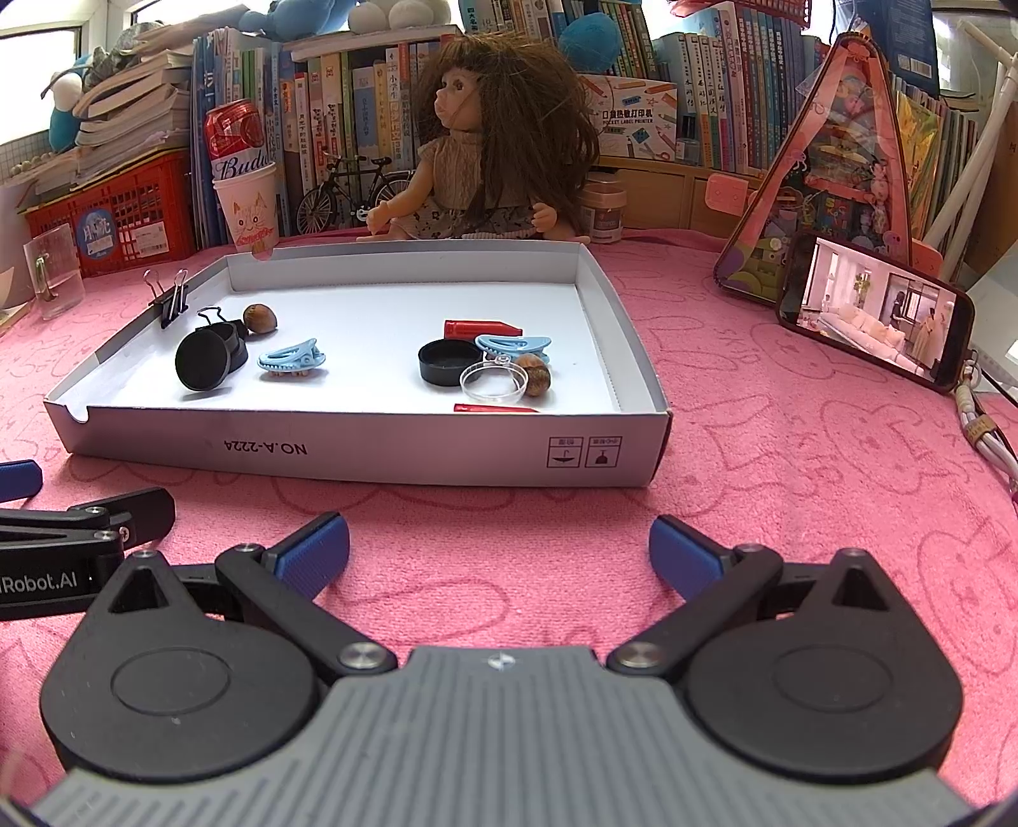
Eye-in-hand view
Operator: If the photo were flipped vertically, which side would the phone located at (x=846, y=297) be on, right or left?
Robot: right
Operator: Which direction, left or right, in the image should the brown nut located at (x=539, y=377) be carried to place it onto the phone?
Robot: right
